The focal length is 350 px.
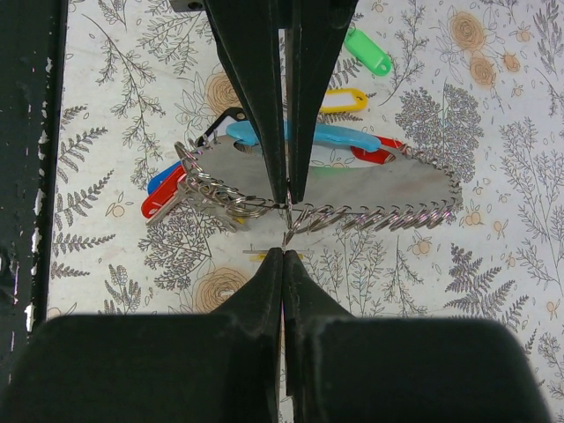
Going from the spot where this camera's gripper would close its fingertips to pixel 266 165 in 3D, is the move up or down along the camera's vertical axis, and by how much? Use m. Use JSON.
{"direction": "up", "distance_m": 0.038}

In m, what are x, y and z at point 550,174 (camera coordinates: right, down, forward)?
(0.253, -0.039, 0.325)

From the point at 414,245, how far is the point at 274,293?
0.212 metres

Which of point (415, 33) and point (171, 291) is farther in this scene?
point (415, 33)

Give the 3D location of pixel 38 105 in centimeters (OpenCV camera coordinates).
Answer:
(-15.9, -7.1, 22.0)

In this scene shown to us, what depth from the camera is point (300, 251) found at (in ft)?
0.829

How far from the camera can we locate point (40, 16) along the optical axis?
0.227m

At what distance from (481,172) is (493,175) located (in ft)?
0.041

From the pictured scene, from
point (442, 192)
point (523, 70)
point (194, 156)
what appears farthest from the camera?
point (523, 70)

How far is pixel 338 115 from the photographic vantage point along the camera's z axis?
10.85 inches

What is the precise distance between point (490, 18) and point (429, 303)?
281mm

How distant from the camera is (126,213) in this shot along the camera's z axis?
226mm

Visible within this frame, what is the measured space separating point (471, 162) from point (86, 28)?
31.9 centimetres

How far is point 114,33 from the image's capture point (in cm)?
23.9

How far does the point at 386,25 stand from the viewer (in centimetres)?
29.9

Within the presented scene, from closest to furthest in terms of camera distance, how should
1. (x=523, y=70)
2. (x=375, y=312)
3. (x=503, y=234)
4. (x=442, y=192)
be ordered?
(x=442, y=192)
(x=375, y=312)
(x=503, y=234)
(x=523, y=70)

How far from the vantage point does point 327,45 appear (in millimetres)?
106

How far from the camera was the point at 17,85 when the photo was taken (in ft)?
0.716

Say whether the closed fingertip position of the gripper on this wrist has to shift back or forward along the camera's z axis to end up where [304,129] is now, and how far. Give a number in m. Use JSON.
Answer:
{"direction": "back", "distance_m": 0.024}

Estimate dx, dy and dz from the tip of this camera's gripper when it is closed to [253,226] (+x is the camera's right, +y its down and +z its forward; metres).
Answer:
(-0.022, -0.010, 0.097)

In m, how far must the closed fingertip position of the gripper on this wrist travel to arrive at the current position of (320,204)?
0.035

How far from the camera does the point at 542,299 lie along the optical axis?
0.304 metres

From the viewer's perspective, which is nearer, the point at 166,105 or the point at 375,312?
the point at 166,105

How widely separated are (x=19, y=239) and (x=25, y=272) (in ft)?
0.068

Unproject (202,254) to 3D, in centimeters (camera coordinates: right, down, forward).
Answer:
(-5.6, 2.6, 23.5)

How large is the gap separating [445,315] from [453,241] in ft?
0.201

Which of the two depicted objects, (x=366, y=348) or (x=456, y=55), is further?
(x=456, y=55)
